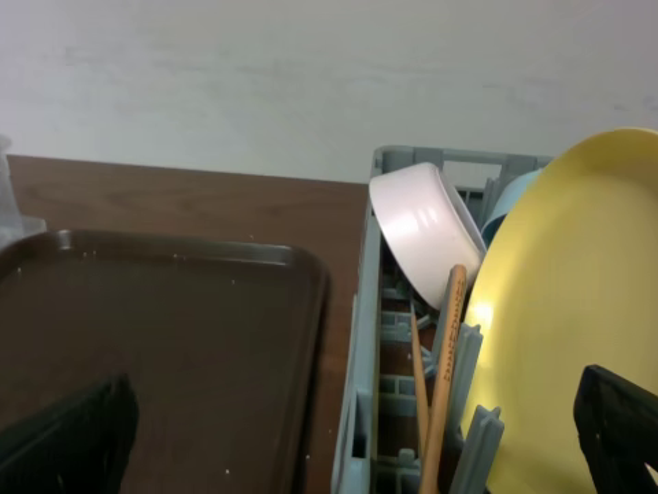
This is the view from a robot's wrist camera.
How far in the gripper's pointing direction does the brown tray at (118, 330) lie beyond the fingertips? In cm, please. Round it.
21
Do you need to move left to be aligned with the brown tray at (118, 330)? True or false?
true
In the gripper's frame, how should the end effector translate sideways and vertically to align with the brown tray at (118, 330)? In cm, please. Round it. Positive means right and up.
[-18, -13]
